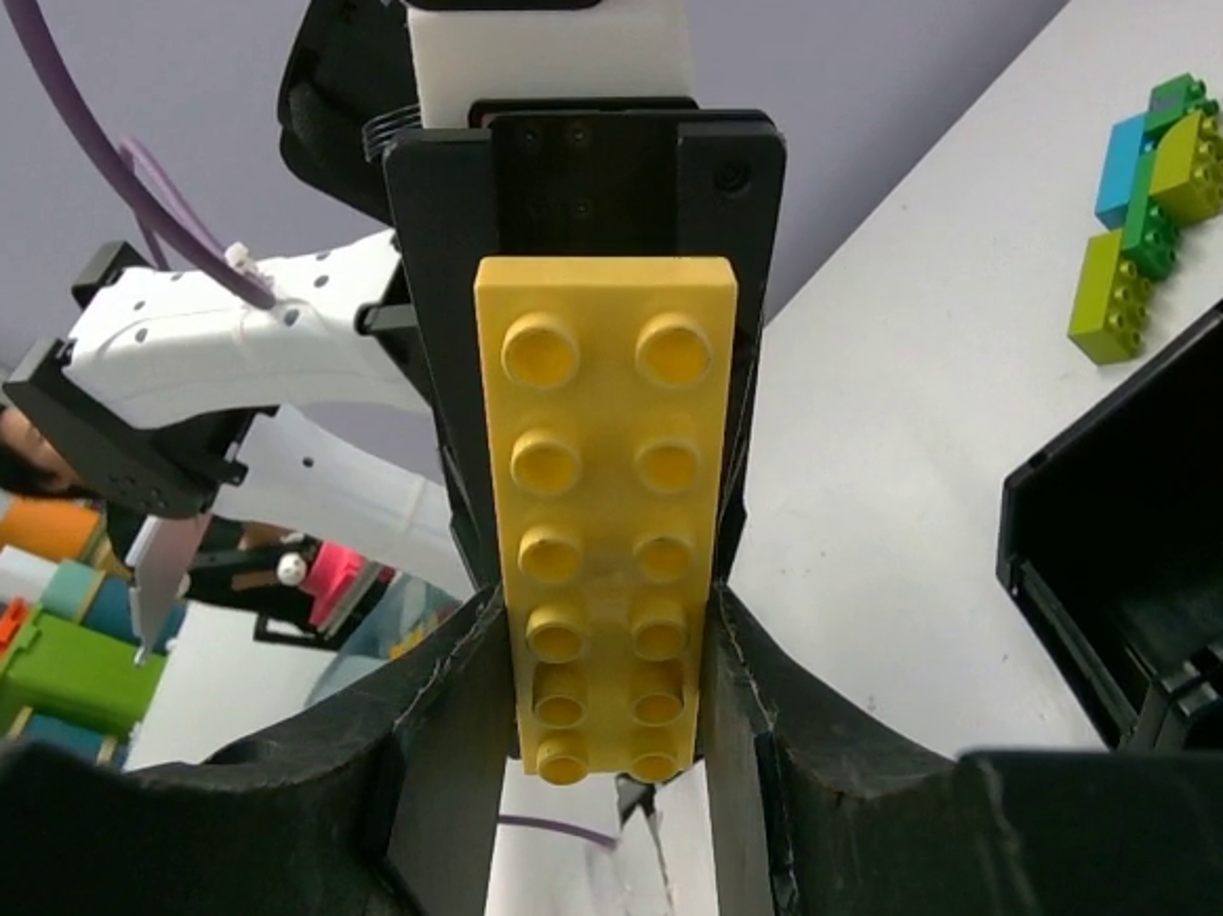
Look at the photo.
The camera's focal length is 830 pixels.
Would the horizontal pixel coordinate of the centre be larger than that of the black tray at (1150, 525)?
No.
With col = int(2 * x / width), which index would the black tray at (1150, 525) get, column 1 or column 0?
Column 1.
